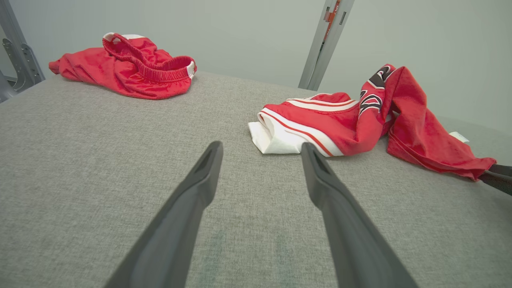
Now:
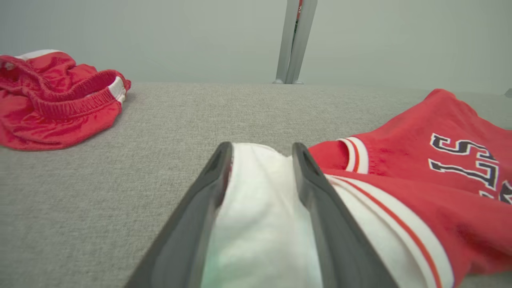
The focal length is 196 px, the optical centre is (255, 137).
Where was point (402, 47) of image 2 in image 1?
[414, 77]
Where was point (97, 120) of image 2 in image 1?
[177, 86]
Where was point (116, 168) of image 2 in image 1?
[191, 115]
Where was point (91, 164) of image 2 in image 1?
[175, 111]
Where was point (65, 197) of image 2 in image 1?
[162, 124]
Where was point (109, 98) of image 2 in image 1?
[185, 74]
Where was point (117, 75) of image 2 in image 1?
[192, 60]
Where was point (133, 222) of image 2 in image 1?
[205, 143]
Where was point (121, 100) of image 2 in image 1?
[191, 77]
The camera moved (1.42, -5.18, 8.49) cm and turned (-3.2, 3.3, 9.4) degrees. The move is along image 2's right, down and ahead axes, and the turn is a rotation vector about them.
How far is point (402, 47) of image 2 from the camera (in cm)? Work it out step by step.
Match in image 1: (414, 77)
Lens distortion: too large to triangulate
Depth ≈ 58.9 cm
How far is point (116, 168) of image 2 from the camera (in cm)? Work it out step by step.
Match in image 1: (191, 115)
Lens distortion: small
Corrected for the turn = (191, 115) rotated by (3.2, -3.3, -9.4) degrees = (174, 115)
Parallax in x = 174 - 116 = 58 px
Pixels from centre = 174 - 255 = -81 px
Depth = (focal length * move right - pixels from centre * move ahead) / parallax = (196 * 1.42 - (-81) * 8.49) / 58 = (278.32 - (-687.69)) / 58 = 966.01 / 58 = 16.7 cm
